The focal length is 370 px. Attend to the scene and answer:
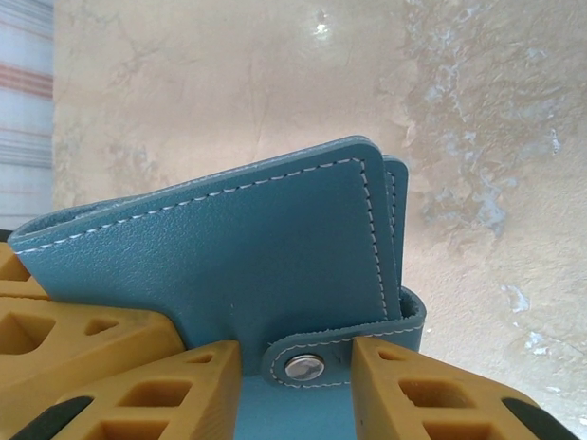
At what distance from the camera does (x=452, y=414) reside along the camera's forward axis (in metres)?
0.059

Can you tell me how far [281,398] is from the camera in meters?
0.096

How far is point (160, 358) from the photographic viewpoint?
81 mm

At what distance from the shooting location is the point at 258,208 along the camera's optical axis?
0.226 ft

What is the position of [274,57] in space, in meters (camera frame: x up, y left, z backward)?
(0.120, 0.014, -0.275)

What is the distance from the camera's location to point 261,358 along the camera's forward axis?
0.089 meters

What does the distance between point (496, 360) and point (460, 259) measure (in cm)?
5.4

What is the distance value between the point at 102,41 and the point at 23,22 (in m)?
0.196

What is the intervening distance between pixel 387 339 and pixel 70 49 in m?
0.548

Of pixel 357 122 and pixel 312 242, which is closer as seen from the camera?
pixel 312 242

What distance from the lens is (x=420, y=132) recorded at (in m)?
0.213

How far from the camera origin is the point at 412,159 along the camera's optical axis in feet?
0.708

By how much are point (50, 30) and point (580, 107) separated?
65.0 cm

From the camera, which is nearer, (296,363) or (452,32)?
(296,363)

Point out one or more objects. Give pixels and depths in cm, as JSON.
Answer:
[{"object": "card holder", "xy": [240, 252], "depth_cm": 7.4}]

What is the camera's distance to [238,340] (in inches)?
3.48

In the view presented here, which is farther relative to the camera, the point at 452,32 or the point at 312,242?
the point at 452,32

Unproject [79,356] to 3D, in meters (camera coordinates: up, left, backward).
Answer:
(-0.025, 0.040, -0.069)
